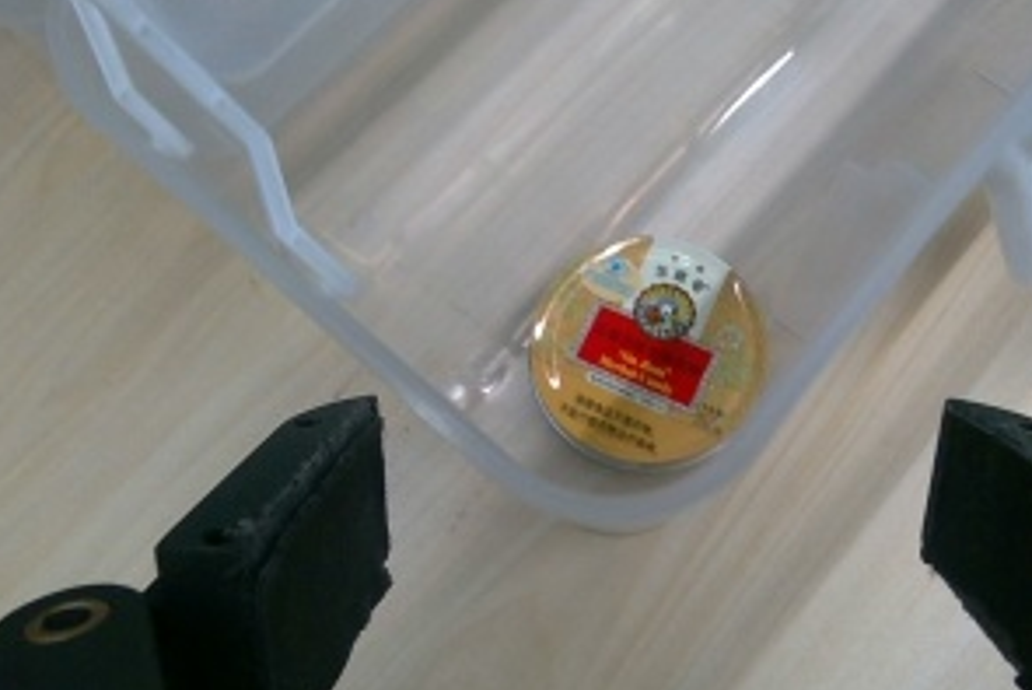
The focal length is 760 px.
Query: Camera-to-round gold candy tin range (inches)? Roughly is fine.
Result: 9 inches
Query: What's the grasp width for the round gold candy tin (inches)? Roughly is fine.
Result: 3 inches
